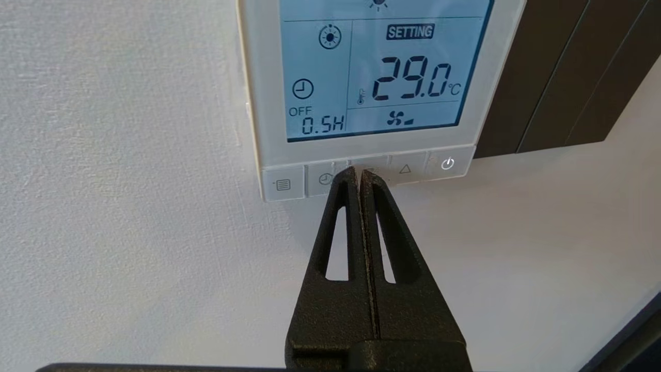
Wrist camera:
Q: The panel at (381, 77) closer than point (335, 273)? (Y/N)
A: Y
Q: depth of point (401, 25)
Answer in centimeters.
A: approx. 10.1 centimeters
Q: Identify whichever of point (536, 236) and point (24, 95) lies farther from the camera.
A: point (536, 236)
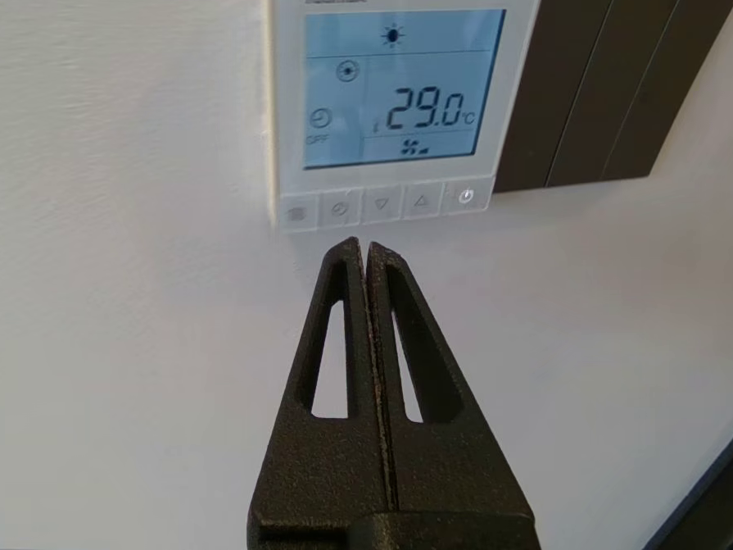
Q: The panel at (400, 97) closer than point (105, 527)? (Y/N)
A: Y
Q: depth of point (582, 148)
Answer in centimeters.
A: approx. 23.3 centimeters
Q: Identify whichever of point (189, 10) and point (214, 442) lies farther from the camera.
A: point (214, 442)
